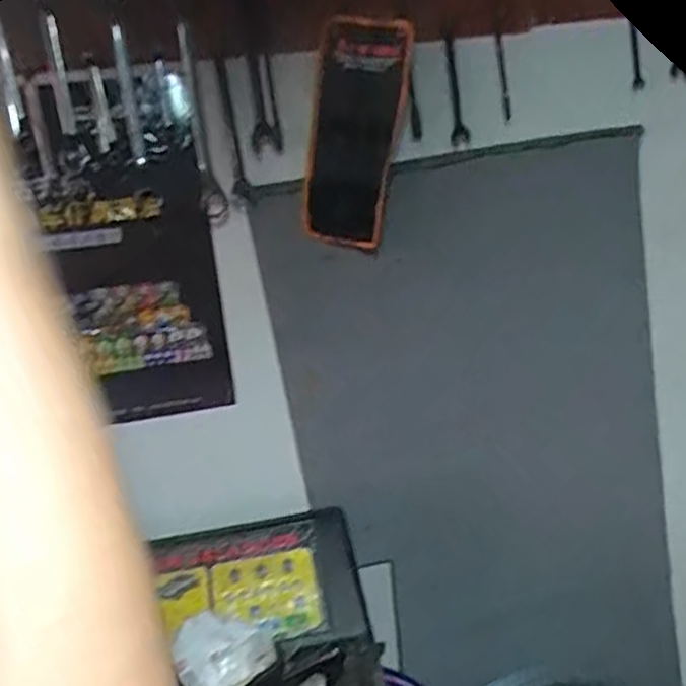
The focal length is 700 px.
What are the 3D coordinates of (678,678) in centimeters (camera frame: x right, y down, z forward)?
(75.8, 75.8, 157.4)

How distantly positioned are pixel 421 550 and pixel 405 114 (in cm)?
84.8

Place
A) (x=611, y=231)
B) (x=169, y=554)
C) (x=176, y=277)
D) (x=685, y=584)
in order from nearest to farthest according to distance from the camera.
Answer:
1. (x=169, y=554)
2. (x=176, y=277)
3. (x=611, y=231)
4. (x=685, y=584)

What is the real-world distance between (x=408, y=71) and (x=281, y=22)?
233mm

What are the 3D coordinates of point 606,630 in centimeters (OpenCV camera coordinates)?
(57.7, 63.0, 152.6)

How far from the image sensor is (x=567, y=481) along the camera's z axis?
1.459 meters

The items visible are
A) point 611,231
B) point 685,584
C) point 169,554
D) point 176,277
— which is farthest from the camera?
point 685,584

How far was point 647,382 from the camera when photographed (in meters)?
1.495

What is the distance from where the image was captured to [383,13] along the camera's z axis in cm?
118.5

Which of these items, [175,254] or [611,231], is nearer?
[175,254]

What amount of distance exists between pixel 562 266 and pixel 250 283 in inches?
25.09

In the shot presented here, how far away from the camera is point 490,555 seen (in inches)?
56.84

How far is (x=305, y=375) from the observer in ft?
4.281

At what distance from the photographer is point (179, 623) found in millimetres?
1038

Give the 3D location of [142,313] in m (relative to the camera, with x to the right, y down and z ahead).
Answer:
(-0.344, -0.051, 1.195)

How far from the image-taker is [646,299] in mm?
1450

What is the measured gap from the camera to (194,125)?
1232 mm

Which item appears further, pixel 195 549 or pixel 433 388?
pixel 433 388

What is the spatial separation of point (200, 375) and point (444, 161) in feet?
1.916

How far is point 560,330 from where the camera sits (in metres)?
1.443

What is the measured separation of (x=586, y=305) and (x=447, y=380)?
0.326m

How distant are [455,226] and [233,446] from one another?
0.584 m

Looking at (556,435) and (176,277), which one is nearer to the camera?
(176,277)
